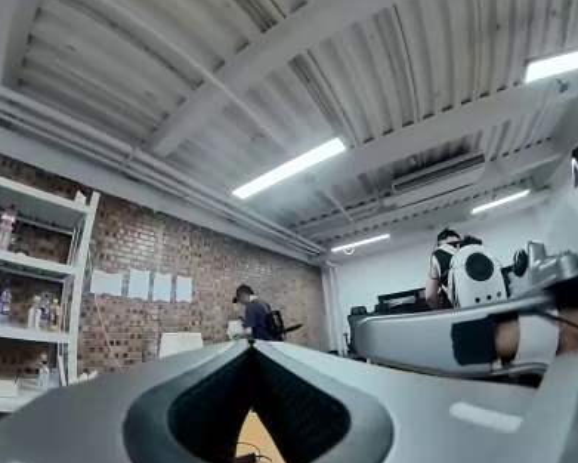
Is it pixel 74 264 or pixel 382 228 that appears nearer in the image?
pixel 74 264

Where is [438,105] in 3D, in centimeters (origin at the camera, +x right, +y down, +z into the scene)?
(163.6, -130.7, 204.0)

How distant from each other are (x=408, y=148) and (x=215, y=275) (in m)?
2.761

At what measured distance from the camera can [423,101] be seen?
6.559ft

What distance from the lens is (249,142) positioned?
232.7cm

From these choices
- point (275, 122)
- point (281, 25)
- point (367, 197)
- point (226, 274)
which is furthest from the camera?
point (367, 197)

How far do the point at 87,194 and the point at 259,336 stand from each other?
2.249 meters

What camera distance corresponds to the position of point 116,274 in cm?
163.8

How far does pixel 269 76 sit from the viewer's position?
5.301 feet

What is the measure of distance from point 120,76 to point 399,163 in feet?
11.103

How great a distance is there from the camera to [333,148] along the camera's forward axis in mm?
1722

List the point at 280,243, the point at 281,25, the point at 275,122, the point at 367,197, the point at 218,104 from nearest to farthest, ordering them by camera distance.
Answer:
1. the point at 281,25
2. the point at 218,104
3. the point at 275,122
4. the point at 367,197
5. the point at 280,243

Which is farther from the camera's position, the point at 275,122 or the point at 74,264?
the point at 275,122

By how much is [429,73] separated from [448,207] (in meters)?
3.562

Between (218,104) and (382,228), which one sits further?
(382,228)

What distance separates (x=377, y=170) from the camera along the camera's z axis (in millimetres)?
3123

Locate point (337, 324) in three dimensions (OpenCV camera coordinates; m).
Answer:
(1.211, 2.215, 5.158)

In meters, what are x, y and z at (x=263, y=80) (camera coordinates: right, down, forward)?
(-0.169, -1.264, 1.646)

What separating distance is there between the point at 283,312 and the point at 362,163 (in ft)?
9.362

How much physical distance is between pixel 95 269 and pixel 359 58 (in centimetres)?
288.7

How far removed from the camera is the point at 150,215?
2.130m

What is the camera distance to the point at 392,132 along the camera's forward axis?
2359 millimetres

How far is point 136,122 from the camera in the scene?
1.721 metres
